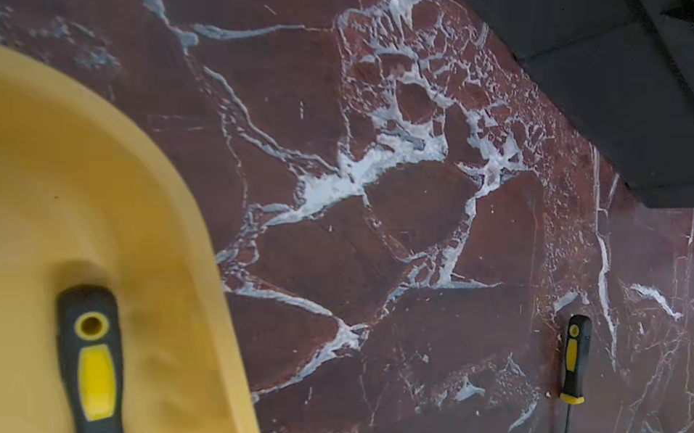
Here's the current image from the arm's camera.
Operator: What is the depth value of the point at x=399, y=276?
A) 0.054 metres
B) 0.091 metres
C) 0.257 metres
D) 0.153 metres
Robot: C) 0.257 metres
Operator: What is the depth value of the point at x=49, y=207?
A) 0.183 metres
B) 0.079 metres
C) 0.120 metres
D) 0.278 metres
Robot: A) 0.183 metres
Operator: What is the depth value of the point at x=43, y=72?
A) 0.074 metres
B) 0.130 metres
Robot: B) 0.130 metres
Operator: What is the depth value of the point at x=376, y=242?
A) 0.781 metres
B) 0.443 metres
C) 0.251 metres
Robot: C) 0.251 metres
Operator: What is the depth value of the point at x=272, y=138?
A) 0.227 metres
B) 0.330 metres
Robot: A) 0.227 metres
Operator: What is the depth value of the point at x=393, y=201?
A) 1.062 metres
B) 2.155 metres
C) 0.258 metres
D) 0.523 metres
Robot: C) 0.258 metres
